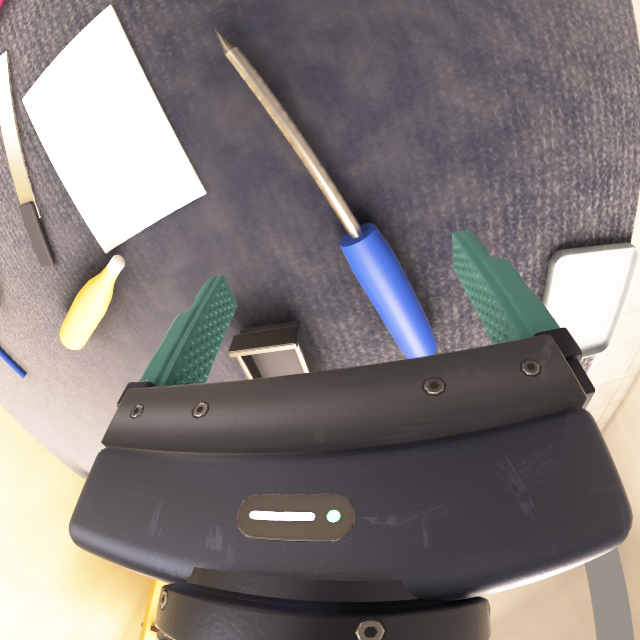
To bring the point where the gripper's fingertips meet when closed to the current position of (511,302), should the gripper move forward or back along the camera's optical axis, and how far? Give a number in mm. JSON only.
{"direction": "back", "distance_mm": 63}

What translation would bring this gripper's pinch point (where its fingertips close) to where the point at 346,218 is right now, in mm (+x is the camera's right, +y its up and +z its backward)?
(13, 57, -96)

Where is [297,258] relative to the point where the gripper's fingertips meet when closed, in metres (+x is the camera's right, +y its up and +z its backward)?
(-0.029, 0.034, -0.149)

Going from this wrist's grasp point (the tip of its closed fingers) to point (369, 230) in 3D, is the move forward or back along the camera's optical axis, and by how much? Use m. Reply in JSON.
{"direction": "forward", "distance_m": 0.102}

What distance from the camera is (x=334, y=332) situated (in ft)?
1.161

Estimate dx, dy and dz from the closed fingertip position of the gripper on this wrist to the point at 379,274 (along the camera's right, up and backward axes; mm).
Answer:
(41, 14, -110)

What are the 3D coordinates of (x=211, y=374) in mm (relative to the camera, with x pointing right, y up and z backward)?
(-146, -73, -413)

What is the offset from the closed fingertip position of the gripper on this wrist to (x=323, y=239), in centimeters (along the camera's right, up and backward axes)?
(-0.5, 4.9, -13.6)

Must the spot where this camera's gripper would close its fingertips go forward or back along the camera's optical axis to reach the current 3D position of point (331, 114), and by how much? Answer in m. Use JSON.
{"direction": "forward", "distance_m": 0.066}

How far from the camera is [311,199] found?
0.864ft

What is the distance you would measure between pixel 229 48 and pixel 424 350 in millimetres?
317

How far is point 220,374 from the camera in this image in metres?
0.411

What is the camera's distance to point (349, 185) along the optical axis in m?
0.253

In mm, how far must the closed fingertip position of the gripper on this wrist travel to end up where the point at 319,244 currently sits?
147

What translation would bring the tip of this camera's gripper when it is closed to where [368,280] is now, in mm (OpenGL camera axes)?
(33, 9, -116)

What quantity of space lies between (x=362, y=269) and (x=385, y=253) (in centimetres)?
2.3

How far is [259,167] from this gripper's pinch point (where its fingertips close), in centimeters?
15.4

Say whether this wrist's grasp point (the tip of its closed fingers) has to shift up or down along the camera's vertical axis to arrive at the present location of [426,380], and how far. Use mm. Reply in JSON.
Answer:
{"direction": "down", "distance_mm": 36}

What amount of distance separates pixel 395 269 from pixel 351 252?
0.041m

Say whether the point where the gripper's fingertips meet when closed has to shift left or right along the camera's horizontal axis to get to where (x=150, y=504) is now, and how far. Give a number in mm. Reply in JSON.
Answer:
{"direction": "left", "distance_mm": 41}
